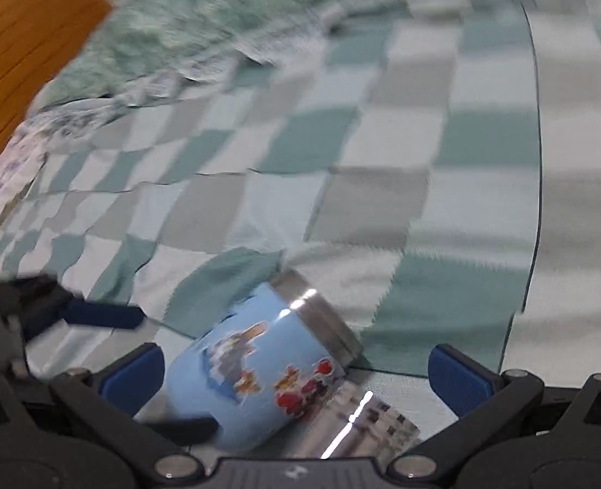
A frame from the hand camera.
Input: depth from camera for the spot at pixel <485, 168>
Output: 32.2 centimetres
Input: Tell me the distance from the viewpoint to the spot at pixel <385, 425>.
Output: 18.7 centimetres
Input: Distance of the spot at pixel <466, 75> from the lens?
Output: 41.0 centimetres
